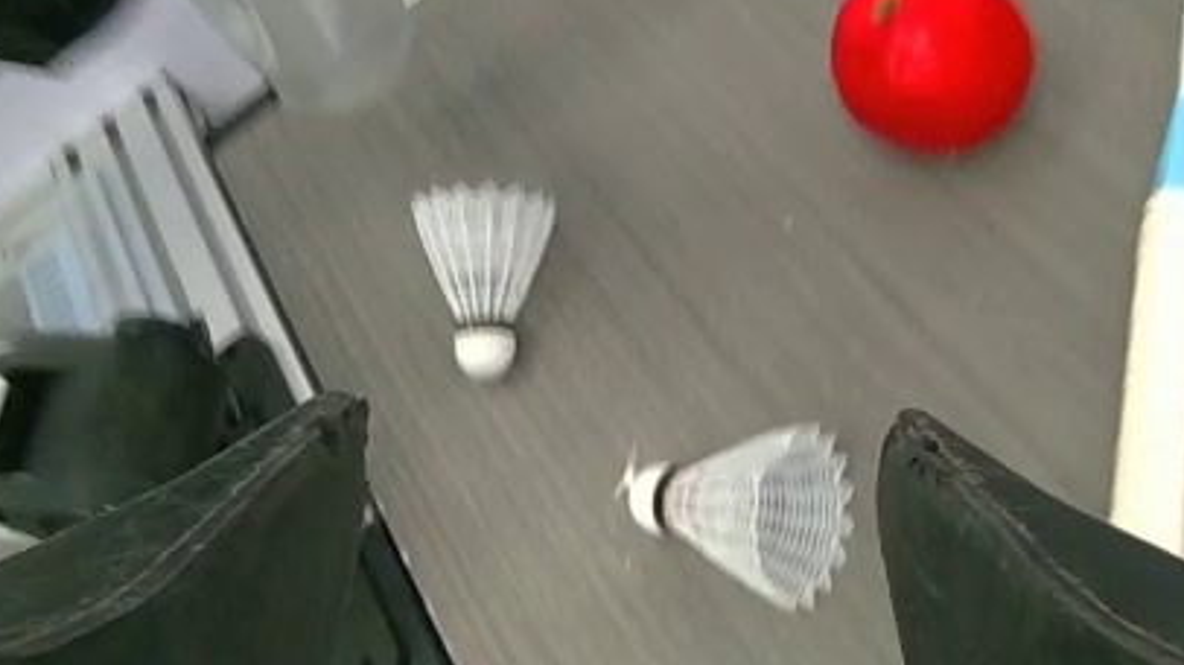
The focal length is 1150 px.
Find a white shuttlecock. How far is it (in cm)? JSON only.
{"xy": [488, 234], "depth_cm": 48.9}
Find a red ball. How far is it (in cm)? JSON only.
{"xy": [934, 48], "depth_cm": 42.1}
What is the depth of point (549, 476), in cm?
47.4
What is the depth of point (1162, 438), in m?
0.372
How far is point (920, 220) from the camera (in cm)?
46.3
